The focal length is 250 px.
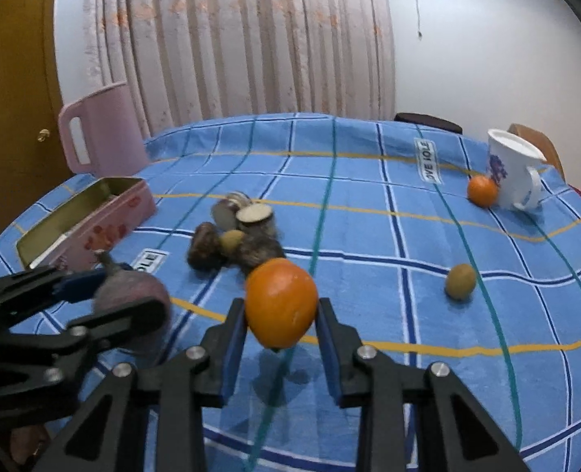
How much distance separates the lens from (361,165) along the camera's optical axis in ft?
1.186

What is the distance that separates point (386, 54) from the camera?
5.831 ft

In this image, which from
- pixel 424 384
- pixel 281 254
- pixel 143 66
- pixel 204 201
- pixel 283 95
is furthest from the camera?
pixel 283 95

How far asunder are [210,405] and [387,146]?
408mm

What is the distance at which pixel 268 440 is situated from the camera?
9.5 centimetres

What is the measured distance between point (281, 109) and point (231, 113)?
321 millimetres

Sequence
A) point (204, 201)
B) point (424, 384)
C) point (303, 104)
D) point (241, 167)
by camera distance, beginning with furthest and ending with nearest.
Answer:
point (303, 104)
point (241, 167)
point (204, 201)
point (424, 384)

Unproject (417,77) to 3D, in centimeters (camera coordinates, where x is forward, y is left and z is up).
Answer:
(187.1, -127.7, 157.0)

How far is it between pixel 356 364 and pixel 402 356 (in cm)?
7.5

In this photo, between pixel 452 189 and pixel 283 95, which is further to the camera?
pixel 283 95

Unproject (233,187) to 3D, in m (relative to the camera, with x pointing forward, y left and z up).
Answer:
(0.330, 0.077, 0.066)

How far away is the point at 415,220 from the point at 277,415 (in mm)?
225

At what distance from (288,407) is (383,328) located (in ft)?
0.254

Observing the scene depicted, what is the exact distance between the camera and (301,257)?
211mm

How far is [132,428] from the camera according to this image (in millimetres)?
45

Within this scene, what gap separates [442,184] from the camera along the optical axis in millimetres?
319

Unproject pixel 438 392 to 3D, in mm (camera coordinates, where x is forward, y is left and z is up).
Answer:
(55, -46, -47)

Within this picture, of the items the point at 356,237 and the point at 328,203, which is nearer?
the point at 356,237

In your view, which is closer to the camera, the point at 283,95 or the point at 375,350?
the point at 375,350

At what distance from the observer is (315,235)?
23.3 cm

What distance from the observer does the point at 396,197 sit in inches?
11.19

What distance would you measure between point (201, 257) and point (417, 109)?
104.92 inches

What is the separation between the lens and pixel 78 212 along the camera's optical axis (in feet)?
0.971
